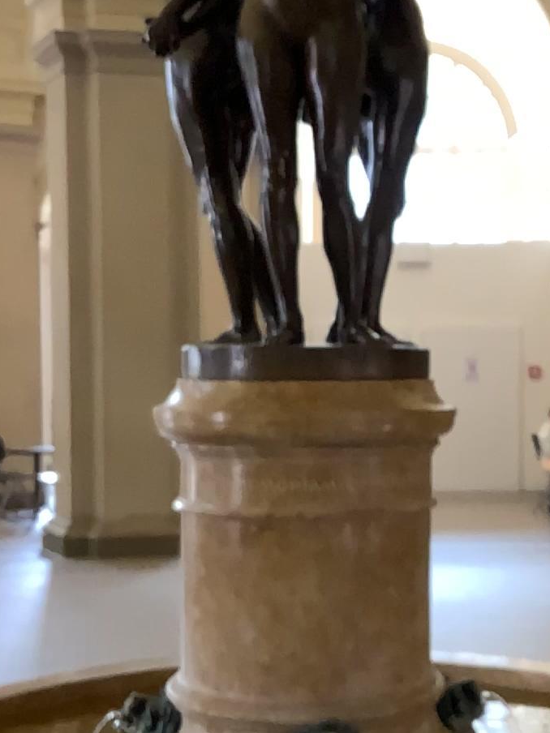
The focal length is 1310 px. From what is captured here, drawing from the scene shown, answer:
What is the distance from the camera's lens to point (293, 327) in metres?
2.25

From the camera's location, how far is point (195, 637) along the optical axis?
7.20 ft

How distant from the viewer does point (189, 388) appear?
7.11 ft

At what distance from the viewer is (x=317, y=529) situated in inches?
83.5

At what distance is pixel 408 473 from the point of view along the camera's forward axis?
2176 millimetres

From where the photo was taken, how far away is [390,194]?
2352 mm

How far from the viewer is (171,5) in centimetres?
222

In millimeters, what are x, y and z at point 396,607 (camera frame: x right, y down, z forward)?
(204, 407, 2181)

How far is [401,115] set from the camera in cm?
235

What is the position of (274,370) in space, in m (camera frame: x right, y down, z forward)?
(0.00, 0.01, 2.15)

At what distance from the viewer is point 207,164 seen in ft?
7.76
